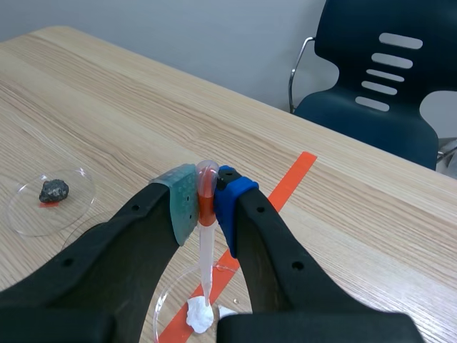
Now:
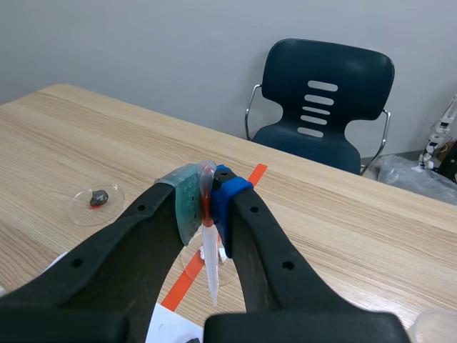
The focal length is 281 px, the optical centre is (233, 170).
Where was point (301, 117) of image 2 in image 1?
[363, 83]
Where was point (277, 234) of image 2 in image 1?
on the gripper
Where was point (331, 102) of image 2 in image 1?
[409, 64]
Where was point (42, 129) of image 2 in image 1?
[16, 82]
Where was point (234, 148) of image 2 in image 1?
[268, 125]
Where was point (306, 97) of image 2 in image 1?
[374, 56]
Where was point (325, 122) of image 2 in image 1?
[395, 92]
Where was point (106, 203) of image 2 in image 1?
[66, 199]
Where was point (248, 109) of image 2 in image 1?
[294, 70]
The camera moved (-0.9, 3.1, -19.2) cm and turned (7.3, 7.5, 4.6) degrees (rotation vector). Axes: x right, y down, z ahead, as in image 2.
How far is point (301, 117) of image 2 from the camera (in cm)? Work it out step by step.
In image 1: (363, 83)
Lens distortion: small
With the camera's turn undone = (363, 83) rotated by (-7.3, -7.5, -4.6) degrees = (312, 116)
Shift in x = 312 − 301 = 11 px
Pixels from centre = 312 − 233 = 79 px
Depth = (focal length × move right − pixels from centre × move ahead) ÷ shift = (281 × (-0.9) − 79 × (-19.2)) ÷ 11 = (-252.9 − (-1516.8)) ÷ 11 = 1263.9 ÷ 11 = 114.9 cm
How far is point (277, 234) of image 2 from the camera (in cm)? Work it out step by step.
In image 1: it moves with the camera, so can't triangulate
Depth ≈ 7.5 cm
